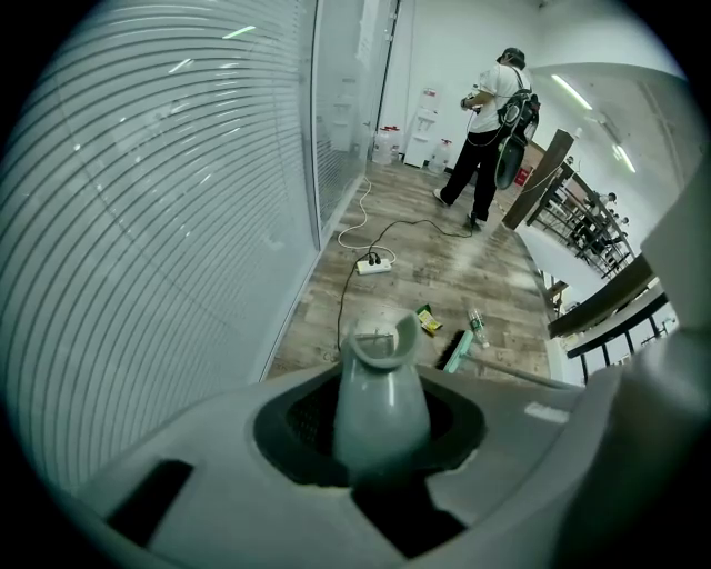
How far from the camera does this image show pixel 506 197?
8.138ft

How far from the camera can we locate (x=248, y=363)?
55.6 centimetres

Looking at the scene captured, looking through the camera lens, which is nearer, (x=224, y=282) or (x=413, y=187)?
(x=224, y=282)

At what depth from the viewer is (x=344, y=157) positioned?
106.7cm

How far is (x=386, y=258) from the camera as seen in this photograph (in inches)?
44.68

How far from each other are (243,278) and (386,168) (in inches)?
97.73

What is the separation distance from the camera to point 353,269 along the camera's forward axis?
1.053 meters

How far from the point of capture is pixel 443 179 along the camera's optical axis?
226.3 cm

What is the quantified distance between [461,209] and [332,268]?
5.650 ft

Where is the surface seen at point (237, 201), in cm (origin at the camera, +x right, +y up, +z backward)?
(-32.3, 21.0, -35.9)

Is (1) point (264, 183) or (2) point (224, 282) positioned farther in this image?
(1) point (264, 183)

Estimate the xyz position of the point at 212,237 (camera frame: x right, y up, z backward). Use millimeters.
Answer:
(-350, 106, -317)

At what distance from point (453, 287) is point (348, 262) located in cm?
72.9

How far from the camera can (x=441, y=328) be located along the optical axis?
878 millimetres

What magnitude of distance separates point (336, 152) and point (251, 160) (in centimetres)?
73.6

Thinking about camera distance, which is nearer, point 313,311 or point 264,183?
point 264,183

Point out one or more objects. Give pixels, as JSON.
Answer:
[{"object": "person", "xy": [488, 133]}]

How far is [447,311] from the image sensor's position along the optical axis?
941 mm
